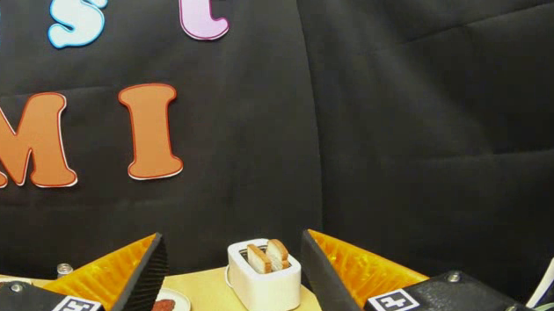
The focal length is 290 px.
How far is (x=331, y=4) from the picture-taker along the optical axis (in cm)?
82.5

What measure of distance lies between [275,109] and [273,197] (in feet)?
1.090

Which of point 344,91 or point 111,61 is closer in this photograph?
point 111,61

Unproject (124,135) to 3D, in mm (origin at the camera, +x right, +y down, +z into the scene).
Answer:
(-427, -52, 710)

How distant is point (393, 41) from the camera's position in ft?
2.270

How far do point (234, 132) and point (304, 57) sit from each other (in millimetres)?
391

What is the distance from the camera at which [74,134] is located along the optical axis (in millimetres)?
638

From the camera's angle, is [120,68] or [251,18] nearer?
[120,68]

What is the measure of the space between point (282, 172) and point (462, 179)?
571 millimetres

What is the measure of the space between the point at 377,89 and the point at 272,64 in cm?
35.5

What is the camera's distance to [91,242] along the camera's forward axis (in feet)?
2.305

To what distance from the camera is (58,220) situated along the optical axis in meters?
0.647

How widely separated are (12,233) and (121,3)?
36.58 inches

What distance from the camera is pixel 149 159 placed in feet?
2.464

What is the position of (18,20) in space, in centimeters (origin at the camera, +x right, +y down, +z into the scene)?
(-77.3, -43.2, 47.8)

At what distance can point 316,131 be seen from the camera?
98.7 cm

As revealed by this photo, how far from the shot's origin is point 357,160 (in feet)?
2.872

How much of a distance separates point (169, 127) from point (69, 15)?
0.515 meters

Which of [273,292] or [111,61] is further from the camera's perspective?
[111,61]

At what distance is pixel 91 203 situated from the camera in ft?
2.265

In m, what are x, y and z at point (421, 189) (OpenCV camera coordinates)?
(0.401, 0.120, 0.705)
